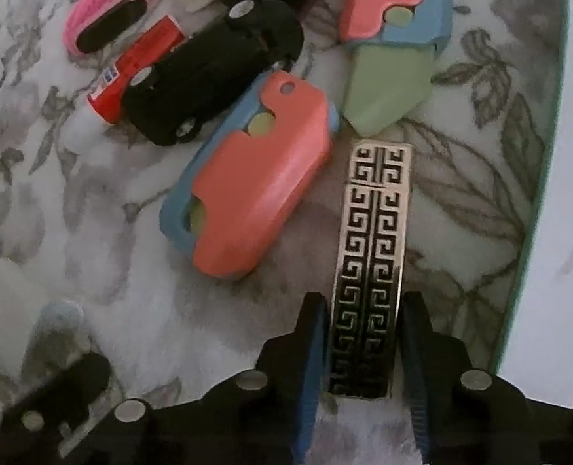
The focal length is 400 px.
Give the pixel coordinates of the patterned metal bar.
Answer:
[370,255]

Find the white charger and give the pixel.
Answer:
(10, 314)

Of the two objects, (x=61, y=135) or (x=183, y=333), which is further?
(x=61, y=135)

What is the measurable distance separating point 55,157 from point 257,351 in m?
0.14

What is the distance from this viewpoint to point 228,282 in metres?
0.14

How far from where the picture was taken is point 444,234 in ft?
0.41

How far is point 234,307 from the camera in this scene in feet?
0.46

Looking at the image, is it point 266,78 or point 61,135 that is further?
point 61,135

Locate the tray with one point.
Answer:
[544, 196]

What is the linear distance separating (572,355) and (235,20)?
0.16m

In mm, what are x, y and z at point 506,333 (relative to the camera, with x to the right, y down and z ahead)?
(53, 26, 87)

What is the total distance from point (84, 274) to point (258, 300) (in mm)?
84

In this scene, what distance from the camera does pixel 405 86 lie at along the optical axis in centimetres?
12.5

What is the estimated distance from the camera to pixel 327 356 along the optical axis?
11.4cm

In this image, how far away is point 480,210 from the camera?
0.402ft

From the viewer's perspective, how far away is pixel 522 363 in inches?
4.24

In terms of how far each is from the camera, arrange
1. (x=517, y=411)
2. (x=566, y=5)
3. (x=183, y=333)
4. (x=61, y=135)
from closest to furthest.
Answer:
1. (x=517, y=411)
2. (x=566, y=5)
3. (x=183, y=333)
4. (x=61, y=135)

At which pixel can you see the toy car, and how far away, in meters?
[217, 72], 0.140 meters

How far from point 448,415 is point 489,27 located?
0.14 meters

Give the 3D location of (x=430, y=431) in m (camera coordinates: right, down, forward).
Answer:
(0.025, 0.039, 0.066)

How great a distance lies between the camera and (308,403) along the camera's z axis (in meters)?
0.08
